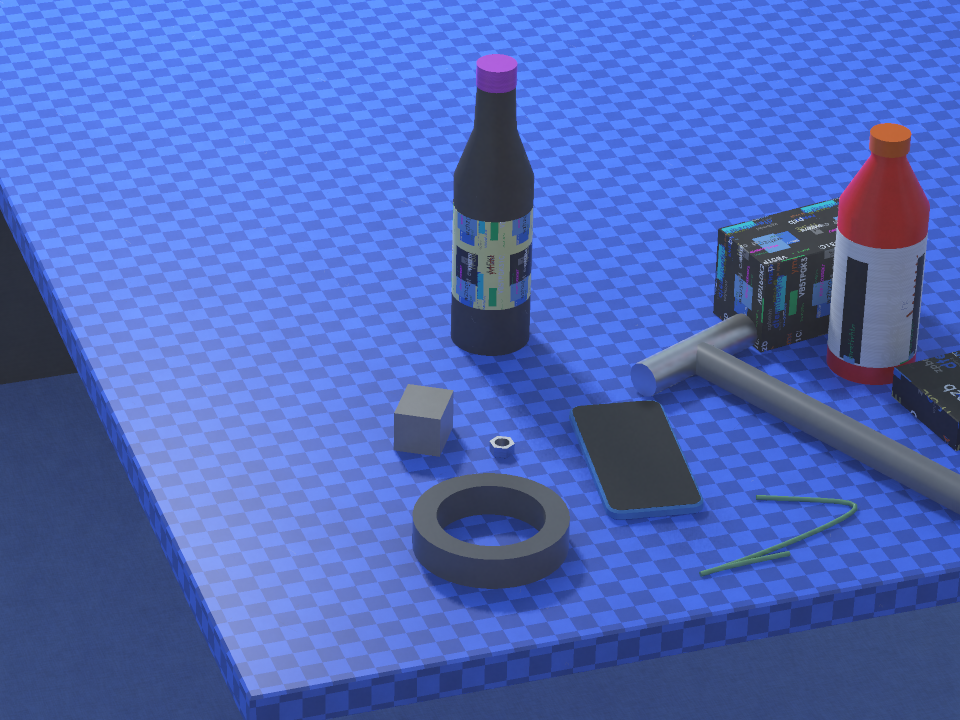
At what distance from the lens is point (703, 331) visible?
275.6cm

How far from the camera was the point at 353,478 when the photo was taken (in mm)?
2618

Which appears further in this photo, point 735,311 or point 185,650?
point 185,650

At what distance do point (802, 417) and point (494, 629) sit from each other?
0.336 meters

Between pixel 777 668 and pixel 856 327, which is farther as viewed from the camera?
pixel 777 668

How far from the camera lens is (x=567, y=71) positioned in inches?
125.40

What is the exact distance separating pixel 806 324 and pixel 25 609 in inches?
57.73

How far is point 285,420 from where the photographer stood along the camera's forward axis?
268.3cm

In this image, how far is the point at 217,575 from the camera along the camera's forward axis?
8.231ft

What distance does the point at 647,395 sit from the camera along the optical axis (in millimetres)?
2720

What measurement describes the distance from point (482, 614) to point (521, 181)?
38.1 cm

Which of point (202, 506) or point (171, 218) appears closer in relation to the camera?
point (202, 506)

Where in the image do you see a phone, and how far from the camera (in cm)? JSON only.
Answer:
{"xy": [635, 460], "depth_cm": 263.1}

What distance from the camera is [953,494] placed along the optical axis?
2580 mm

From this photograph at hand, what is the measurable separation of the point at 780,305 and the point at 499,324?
0.699ft

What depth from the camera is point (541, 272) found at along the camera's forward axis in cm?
288.0

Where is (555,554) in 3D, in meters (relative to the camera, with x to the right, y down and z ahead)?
(0.052, 0.133, 2.515)

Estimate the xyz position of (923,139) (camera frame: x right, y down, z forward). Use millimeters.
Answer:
(374, -186, 3088)
